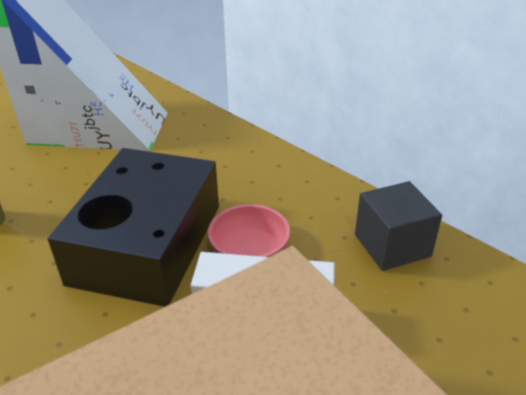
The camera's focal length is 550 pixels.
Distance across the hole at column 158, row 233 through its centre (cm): 0.7
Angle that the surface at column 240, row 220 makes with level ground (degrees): 63
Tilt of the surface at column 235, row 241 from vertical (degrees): 90
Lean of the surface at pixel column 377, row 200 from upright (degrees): 90
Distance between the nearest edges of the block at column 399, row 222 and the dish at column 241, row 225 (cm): 4.7
